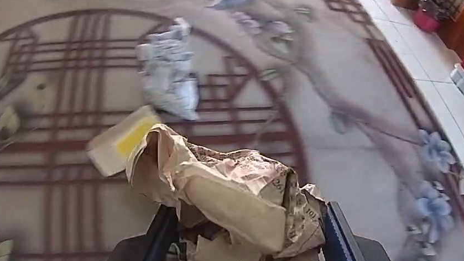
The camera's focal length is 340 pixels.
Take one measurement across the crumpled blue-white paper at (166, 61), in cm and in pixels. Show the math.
Actual size ≈ 8.3 cm
Edge pixels: (162, 32), (175, 117)
Apparent size = √((175 − 162)² + (117 − 32)²) = 86 px
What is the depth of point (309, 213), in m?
0.105
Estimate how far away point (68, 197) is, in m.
0.250
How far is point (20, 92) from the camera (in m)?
0.296
